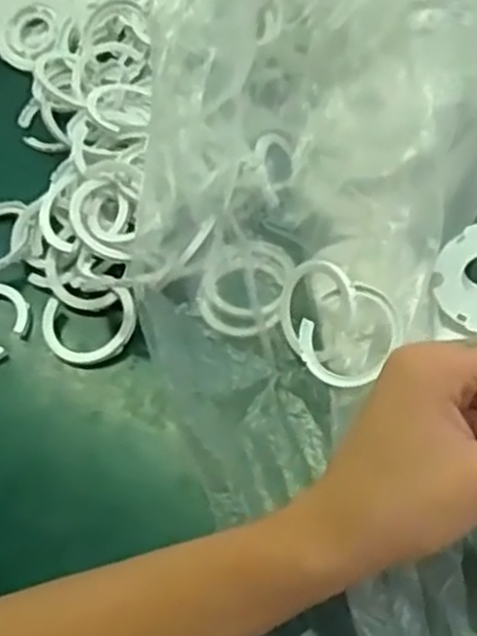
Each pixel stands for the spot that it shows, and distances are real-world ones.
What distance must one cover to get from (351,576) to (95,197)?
26.4 cm

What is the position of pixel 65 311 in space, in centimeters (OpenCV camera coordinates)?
(-9.5, -0.2, 46.8)

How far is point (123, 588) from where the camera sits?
0.305 meters

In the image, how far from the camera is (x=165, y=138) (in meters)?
0.423

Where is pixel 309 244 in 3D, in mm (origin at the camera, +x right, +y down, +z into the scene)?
(40, -39, 441)

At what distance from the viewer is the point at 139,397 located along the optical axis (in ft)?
1.412

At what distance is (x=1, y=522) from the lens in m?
0.421

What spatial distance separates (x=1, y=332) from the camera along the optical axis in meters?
0.468

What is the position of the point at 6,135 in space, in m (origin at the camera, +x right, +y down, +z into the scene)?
(-0.148, -0.117, 0.557)

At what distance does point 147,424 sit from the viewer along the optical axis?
422 millimetres

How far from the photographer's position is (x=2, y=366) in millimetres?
458

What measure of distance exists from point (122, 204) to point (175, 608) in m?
0.242

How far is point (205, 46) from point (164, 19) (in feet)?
0.122

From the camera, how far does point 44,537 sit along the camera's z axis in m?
0.414

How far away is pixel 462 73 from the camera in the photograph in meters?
0.418
